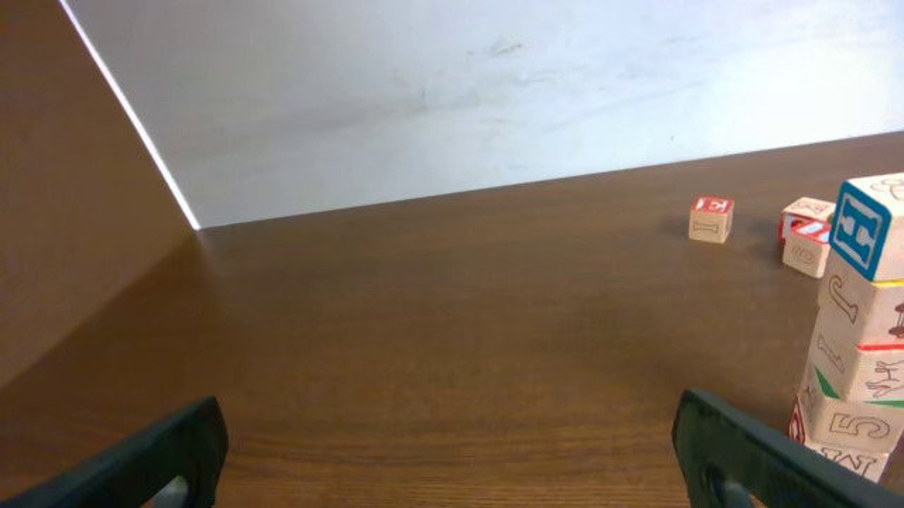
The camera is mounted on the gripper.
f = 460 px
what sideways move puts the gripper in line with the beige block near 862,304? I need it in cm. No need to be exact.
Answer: 15 cm to the right
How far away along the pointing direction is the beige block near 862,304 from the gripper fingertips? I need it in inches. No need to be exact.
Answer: 3 in
